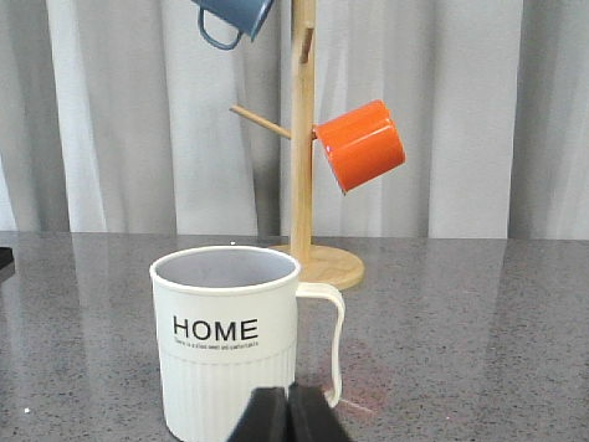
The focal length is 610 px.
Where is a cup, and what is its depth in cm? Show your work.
Location: (360, 142)
Edge pixels: (328, 160), (395, 127)
Span in the image = √((395 - 328)² + (160 - 127)²) = 75 px
Physical span ≈ 6.8 cm
Distance = focal length · physical span / span in the image = 610 · 6.8 / 75 = 55.3 cm
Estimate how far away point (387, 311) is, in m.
0.531
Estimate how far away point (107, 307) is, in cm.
54.0
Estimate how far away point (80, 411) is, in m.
0.379
